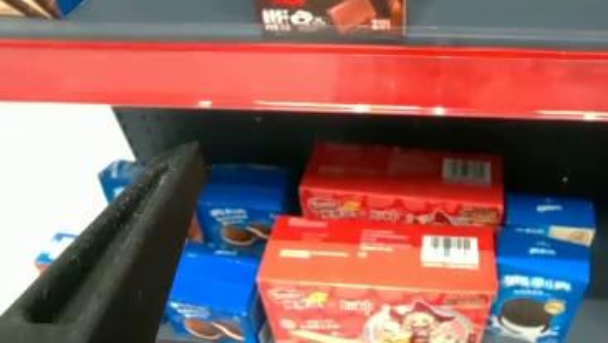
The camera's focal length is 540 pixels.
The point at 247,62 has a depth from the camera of 35.0 cm.
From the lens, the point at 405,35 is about 32.9 cm away.
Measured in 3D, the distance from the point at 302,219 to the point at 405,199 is 11.9 cm.
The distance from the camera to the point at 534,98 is 31.7 cm.
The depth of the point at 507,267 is 54.7 cm.
